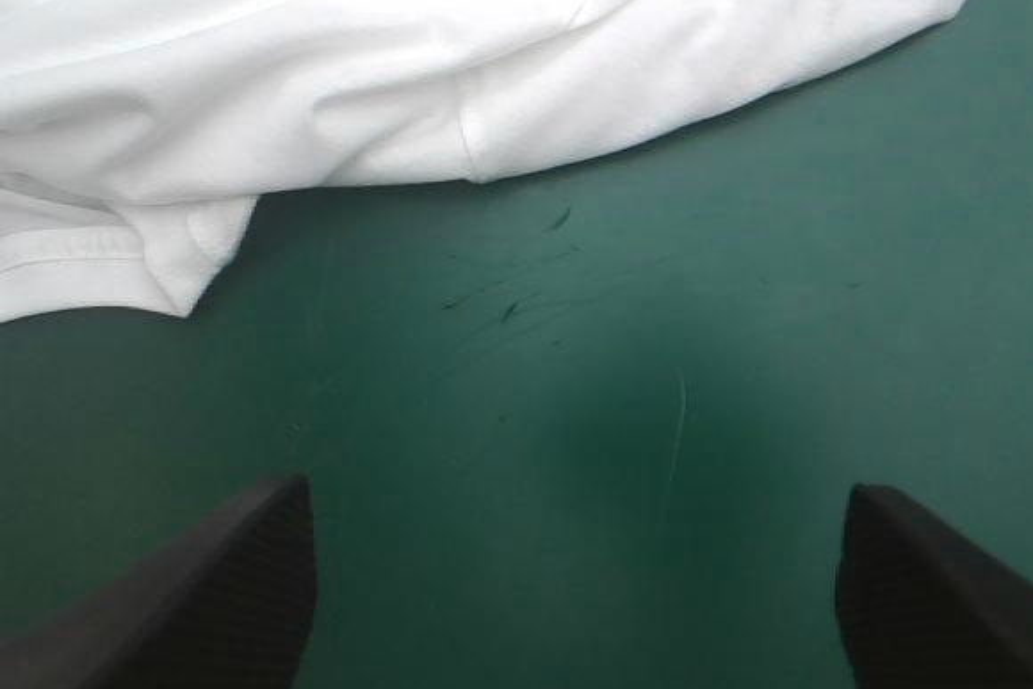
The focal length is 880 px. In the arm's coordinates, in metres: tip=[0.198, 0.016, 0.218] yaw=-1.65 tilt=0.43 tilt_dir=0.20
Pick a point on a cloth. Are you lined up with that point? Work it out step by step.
Cloth: pixel (196, 68)
Where the gripper would land: (629, 444)
Error right in the picture ≈ -0.117 m
Error up in the picture ≈ 0.102 m
Picture right, in the arm's axes = (cos(yaw), sin(yaw)) = (cos(-1.65), sin(-1.65)) = (-0.079, -0.997)
Picture up, in the arm's axes = (-sin(yaw), cos(yaw)) = (0.997, -0.079)
Move = error right × picture right + error up × picture up = -0.117 × (-0.079, -0.997) + 0.102 × (0.997, -0.079) = (0.111, 0.109) m
New position = tip + move = (0.198, 0.016) + (0.111, 0.109) = (0.309, 0.125) m
Distance to move = √(0.111² + 0.109²) = 0.156 m
Lined up (within 0.02 m)? 0.156 ≥ 0.02, so no
